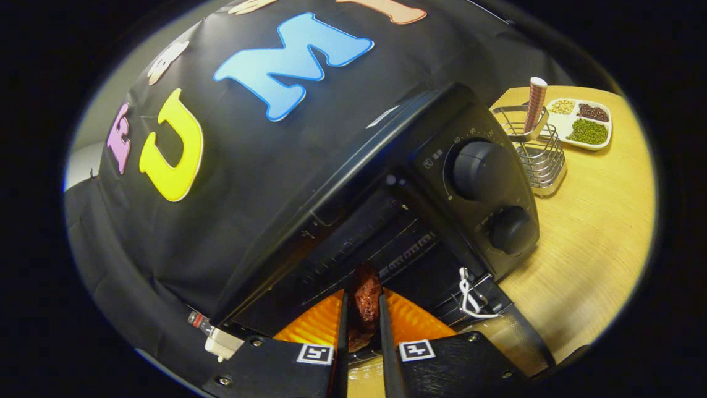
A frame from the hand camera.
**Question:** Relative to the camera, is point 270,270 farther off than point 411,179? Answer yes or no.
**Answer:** yes

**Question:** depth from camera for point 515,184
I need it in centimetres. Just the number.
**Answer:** 10.0

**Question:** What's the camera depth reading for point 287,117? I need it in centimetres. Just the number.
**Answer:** 39.5

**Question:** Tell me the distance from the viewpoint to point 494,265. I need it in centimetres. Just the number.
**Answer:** 12.6

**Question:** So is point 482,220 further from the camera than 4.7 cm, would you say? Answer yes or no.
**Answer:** yes

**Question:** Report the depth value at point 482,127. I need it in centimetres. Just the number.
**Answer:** 8.6

